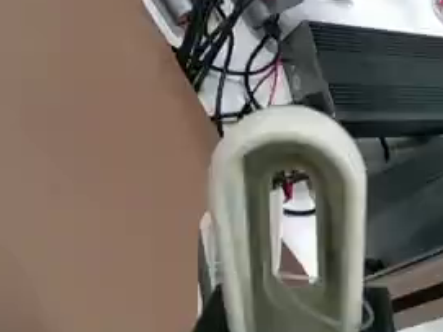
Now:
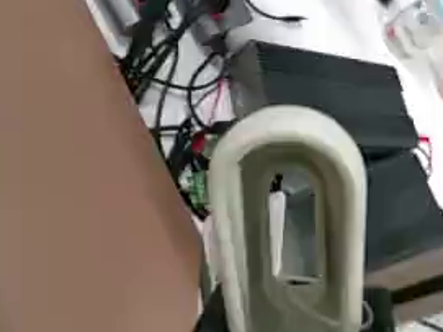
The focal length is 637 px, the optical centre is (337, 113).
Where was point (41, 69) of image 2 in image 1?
[102, 64]
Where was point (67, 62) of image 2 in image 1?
[126, 55]
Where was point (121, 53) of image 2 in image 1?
[177, 43]
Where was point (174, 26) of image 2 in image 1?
[227, 13]
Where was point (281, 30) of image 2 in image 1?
[332, 8]
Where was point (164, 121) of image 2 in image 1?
[224, 108]
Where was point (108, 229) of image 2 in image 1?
[179, 219]
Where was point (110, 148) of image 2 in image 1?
[174, 138]
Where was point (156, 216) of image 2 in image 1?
hidden
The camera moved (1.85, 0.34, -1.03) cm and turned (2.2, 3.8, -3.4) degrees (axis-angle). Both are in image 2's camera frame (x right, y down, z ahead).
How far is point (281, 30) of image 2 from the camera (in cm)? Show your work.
Match in image 1: (332, 8)
Lens distortion: small
Without the rotation = (332, 8) rotated by (-2.2, -3.8, 3.4) degrees = (295, 31)
Shift in x = 295 − 281 = 14 px
Pixels from centre = 295 − 337 = -42 px
Depth = (focal length × move right − pixels from centre × move ahead) ÷ shift = (637 × 1.85 − (-42) × (-1.03)) ÷ 14 = (1178.45 − 43.26) ÷ 14 = 1135.19 ÷ 14 = 81.1 cm
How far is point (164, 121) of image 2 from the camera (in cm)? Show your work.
Match in image 1: (224, 108)
Lens distortion: small
Without the rotation = (224, 108) rotated by (-2.2, -3.8, 3.4) degrees = (180, 125)
Shift in x = 180 − 164 = 16 px
Pixels from centre = 180 − 337 = -157 px
Depth = (focal length × move right − pixels from centre × move ahead) ÷ shift = (637 × 1.85 − (-157) × (-1.03)) ÷ 16 = (1178.45 − 161.71) ÷ 16 = 1016.74 ÷ 16 = 63.5 cm
